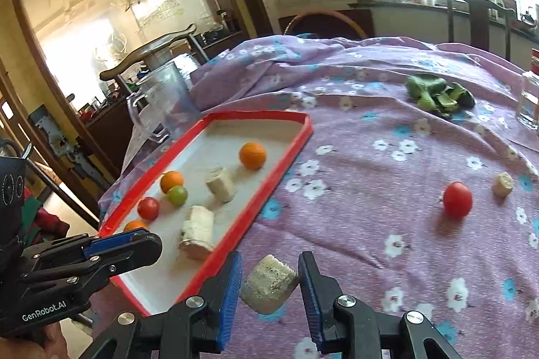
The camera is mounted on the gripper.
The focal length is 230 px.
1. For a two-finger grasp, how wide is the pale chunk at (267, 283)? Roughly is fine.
I'd put it at 2 centimeters.
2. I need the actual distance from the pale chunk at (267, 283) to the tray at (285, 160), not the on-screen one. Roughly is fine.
Approximately 17 centimeters.
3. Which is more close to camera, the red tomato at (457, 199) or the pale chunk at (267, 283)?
The pale chunk, by the look of it.
